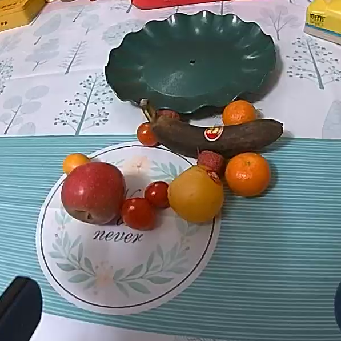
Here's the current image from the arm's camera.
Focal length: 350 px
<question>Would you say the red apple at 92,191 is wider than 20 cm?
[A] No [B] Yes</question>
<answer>[A] No</answer>
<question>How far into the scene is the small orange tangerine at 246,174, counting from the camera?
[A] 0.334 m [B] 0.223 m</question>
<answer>[A] 0.334 m</answer>
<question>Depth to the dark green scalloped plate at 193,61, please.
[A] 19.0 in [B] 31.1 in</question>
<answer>[A] 19.0 in</answer>
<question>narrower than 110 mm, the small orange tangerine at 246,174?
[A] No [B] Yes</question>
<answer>[B] Yes</answer>
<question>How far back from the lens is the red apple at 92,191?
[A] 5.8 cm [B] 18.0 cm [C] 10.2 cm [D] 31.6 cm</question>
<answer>[D] 31.6 cm</answer>
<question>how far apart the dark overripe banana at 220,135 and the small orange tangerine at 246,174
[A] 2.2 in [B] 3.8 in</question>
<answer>[A] 2.2 in</answer>
